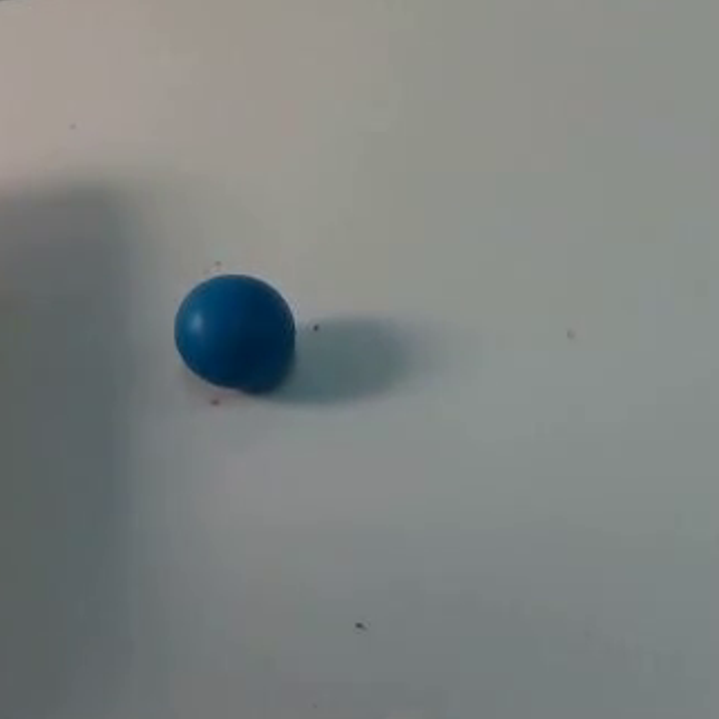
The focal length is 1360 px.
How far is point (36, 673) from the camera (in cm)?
44.8
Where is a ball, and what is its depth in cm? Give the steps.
Location: (235, 331)
Endpoints: (175, 334), (295, 334)
Apparent size = 295 - 175 = 120 px
Actual size ≈ 4.3 cm
Depth = focal length · actual size / apparent size = 1360 · 4.3 / 120 = 48.7 cm
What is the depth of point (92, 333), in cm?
54.3
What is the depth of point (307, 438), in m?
0.49
